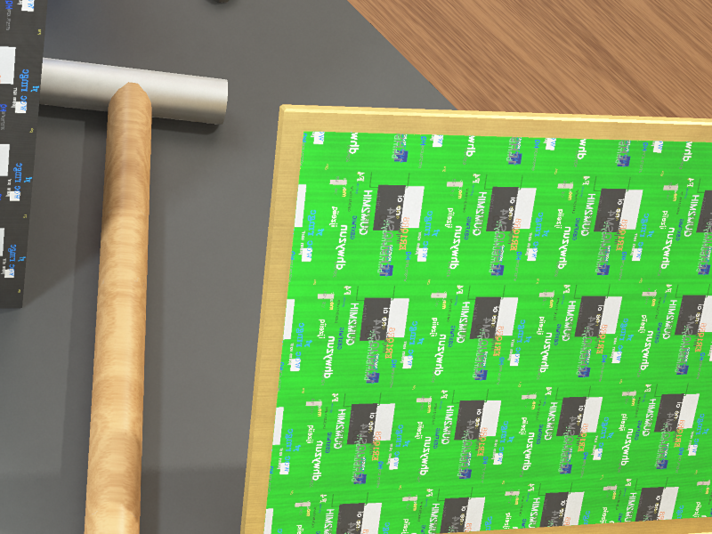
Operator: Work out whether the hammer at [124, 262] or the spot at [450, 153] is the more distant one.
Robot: the hammer at [124, 262]
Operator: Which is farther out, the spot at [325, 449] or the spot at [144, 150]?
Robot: the spot at [144, 150]
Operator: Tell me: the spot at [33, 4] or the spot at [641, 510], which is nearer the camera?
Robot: the spot at [33, 4]
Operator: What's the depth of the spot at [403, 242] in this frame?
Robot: 605 mm
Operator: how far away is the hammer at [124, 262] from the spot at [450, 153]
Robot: 209 mm
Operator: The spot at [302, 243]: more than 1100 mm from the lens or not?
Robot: no
